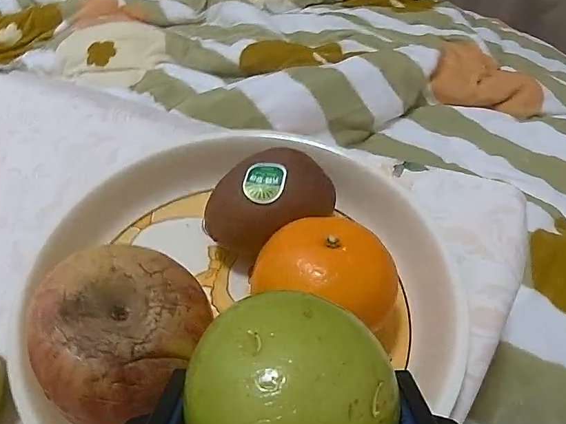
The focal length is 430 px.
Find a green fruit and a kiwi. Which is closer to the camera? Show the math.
Green fruit: pixel (289, 387), depth ≈ 8.7 cm
Kiwi: pixel (278, 188), depth ≈ 18.2 cm
Compare the depths: 8.7 < 18.2
Closer to the camera: green fruit
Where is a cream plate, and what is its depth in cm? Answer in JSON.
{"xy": [151, 204], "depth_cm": 22.5}
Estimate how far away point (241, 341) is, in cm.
9.6
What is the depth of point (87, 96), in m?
0.32
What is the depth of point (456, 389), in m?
0.14
